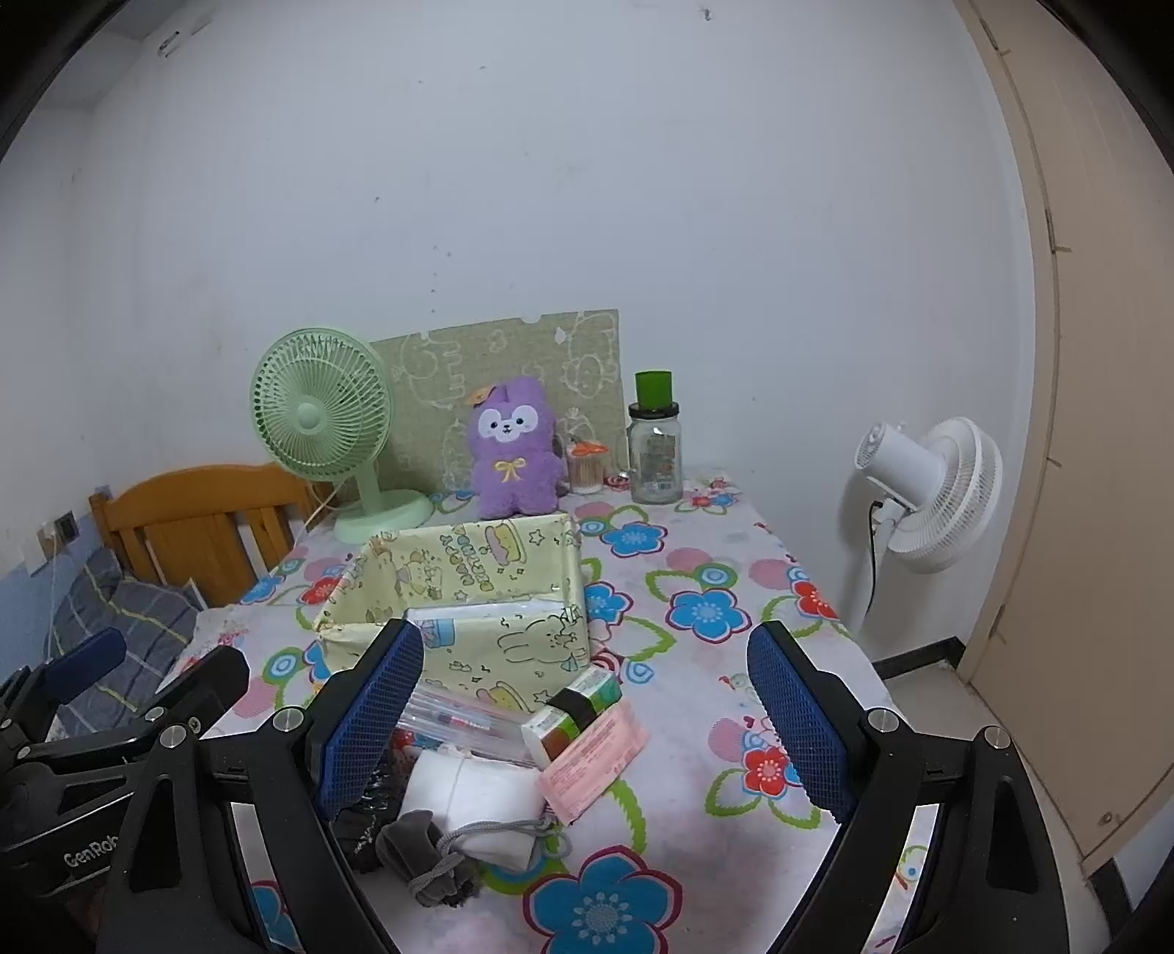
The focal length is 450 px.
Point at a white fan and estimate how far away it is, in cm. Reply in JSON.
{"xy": [943, 481], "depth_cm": 57.5}
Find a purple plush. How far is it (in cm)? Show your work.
Location: (511, 425)
Opposite edges: (471, 451), (552, 443)
Apparent size = sqrt((552 - 471)^2 + (451 - 443)^2) = 81 px
Physical size ≈ 12.2 cm
Depth = focal length * physical size / apparent size = 450 * 12.2 / 81 = 67.8 cm
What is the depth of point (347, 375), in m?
0.494
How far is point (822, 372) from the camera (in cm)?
71.8
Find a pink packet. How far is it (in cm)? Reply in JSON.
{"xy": [613, 740], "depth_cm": 26.4}
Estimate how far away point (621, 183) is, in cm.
59.4
